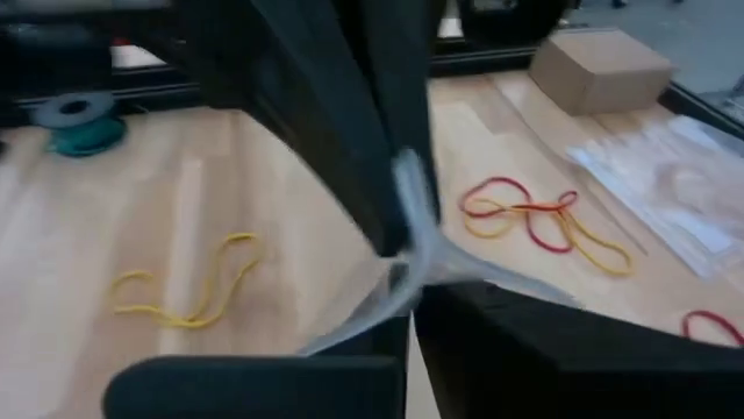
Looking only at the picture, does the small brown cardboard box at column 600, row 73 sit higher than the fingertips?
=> yes
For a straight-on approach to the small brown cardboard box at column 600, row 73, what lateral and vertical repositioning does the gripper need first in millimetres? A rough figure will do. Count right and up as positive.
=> [227, 54]
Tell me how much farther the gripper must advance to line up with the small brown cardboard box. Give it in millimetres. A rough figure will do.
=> 322
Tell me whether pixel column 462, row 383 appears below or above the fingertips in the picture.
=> below
